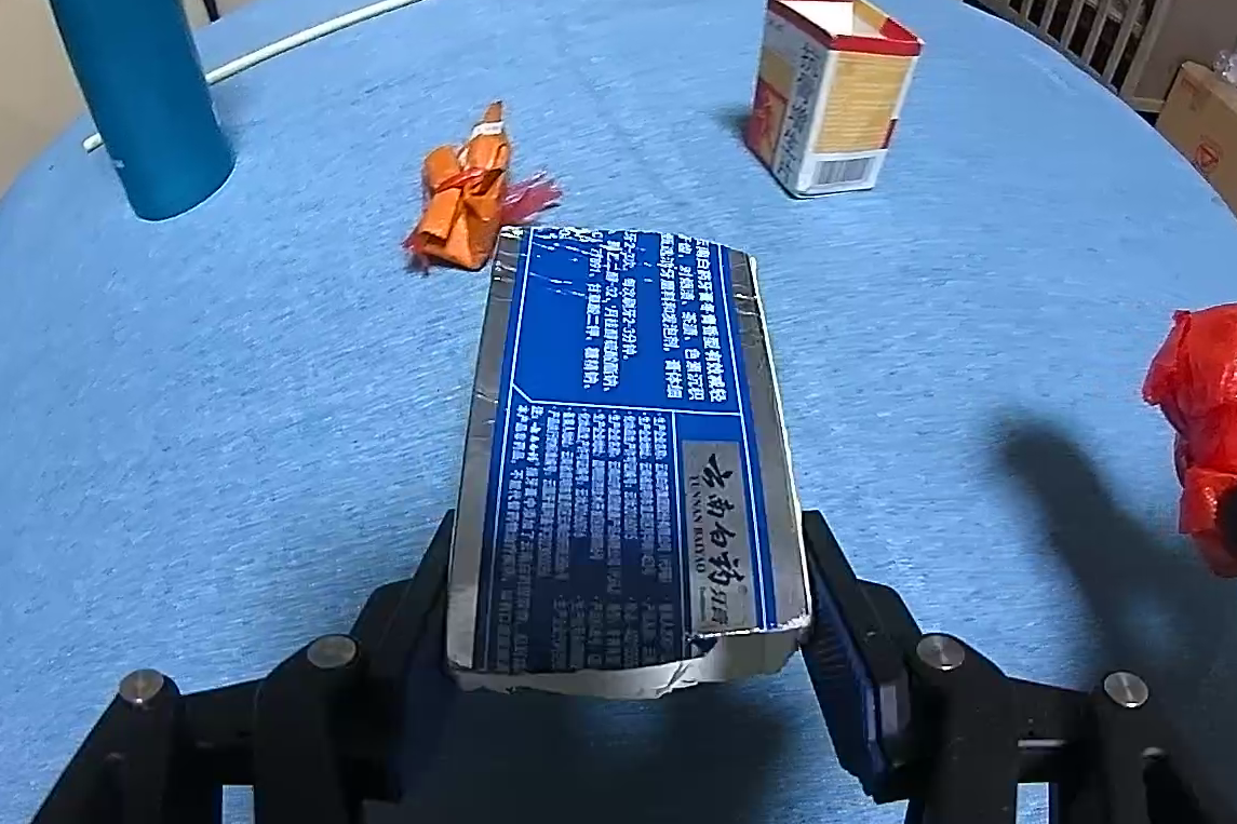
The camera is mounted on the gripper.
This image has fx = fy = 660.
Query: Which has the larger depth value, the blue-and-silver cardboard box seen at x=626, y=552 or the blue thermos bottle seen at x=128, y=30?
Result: the blue thermos bottle
